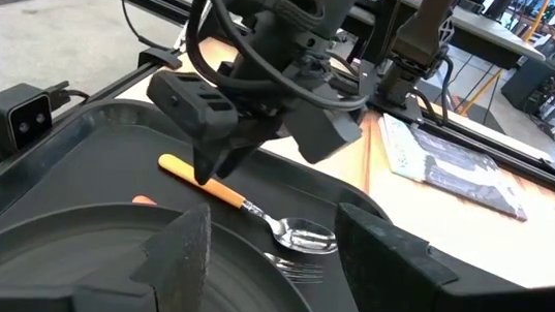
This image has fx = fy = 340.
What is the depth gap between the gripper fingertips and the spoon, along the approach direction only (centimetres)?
18.0cm
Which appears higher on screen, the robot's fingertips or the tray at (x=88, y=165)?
the tray at (x=88, y=165)
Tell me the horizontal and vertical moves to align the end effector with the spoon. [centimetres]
right 4.6cm, down 12.9cm
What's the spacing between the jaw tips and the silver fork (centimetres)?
20.9cm
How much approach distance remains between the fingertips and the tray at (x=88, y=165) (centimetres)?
19.4cm
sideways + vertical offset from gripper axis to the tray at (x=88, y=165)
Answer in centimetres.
left 15.7cm, down 6.2cm
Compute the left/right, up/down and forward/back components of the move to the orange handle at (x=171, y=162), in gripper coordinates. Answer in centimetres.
left 8.6cm, down 6.8cm, forward 21.9cm
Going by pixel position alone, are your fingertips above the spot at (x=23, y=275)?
yes
